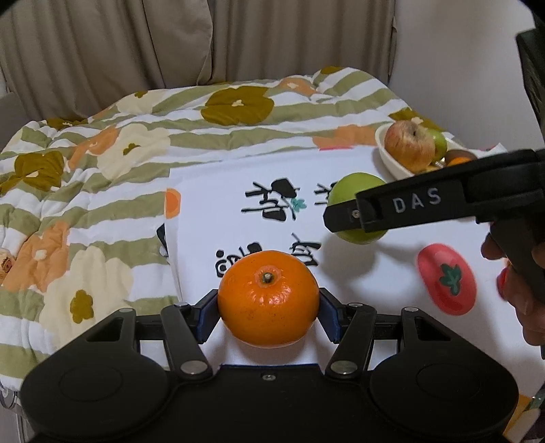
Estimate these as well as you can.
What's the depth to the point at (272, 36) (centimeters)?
Roughly 99 centimetres.

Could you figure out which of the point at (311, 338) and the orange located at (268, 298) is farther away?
The point at (311, 338).

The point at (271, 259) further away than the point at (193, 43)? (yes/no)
No.

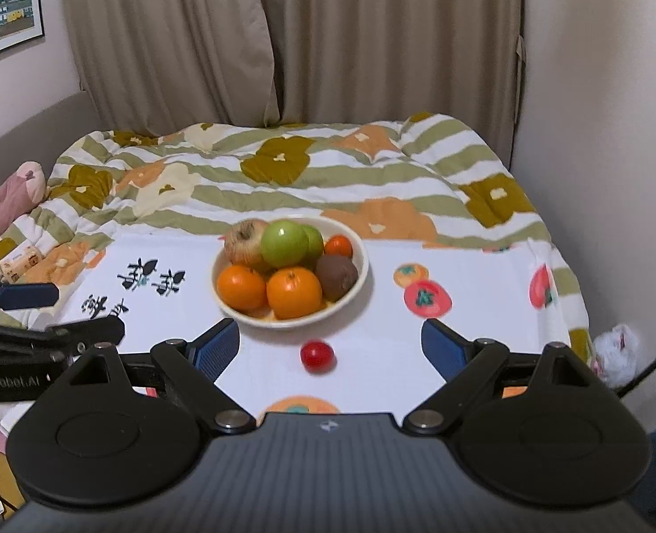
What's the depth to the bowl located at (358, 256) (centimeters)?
Roughly 42 centimetres.

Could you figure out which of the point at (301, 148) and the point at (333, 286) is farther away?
The point at (301, 148).

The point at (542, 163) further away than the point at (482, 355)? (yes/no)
Yes.

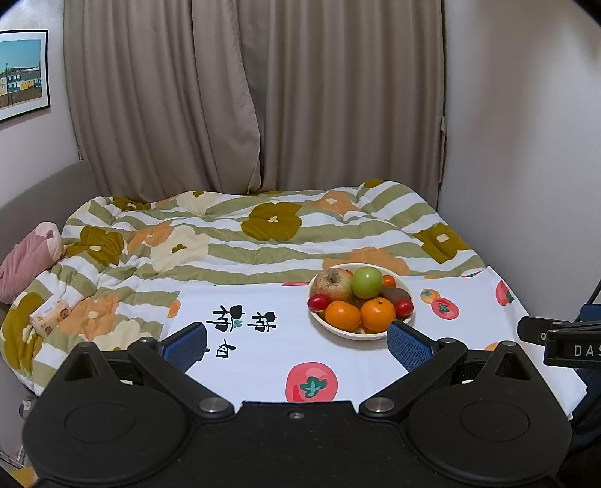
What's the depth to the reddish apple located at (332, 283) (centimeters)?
Roughly 48 centimetres.

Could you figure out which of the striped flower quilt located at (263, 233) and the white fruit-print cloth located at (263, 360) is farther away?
The striped flower quilt.

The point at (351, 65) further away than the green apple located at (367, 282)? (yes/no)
Yes.

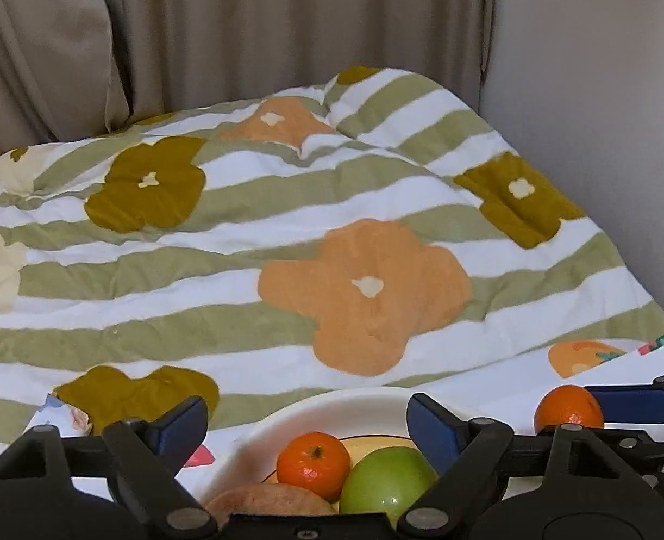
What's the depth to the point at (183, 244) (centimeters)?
Roughly 62 centimetres.

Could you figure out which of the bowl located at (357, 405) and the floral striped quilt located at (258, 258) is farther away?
The floral striped quilt.

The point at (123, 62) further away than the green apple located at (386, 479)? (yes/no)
Yes.

